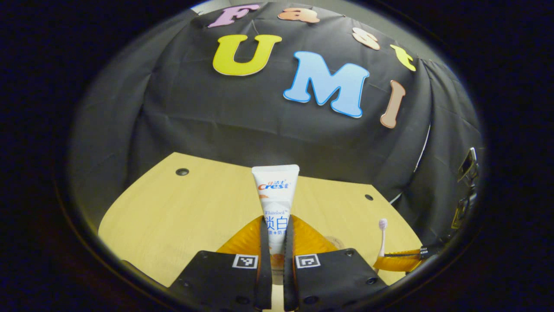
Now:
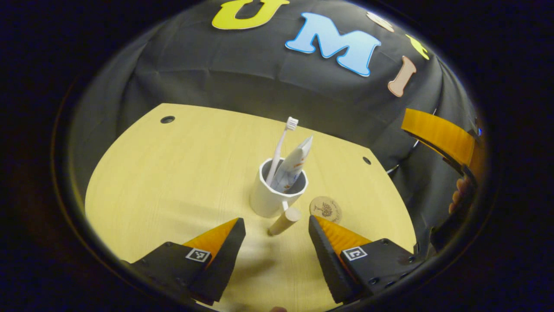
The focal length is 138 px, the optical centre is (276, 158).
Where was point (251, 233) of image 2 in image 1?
hidden
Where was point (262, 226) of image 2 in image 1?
hidden
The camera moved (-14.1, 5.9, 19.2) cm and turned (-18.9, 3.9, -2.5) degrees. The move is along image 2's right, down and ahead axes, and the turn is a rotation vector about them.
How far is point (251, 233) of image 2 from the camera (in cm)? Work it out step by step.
Same point in image 1: hidden, so can't triangulate
Depth ≈ 21.6 cm
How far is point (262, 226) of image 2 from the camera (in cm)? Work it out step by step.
Same point in image 1: hidden, so can't triangulate
Depth ≈ 23.5 cm
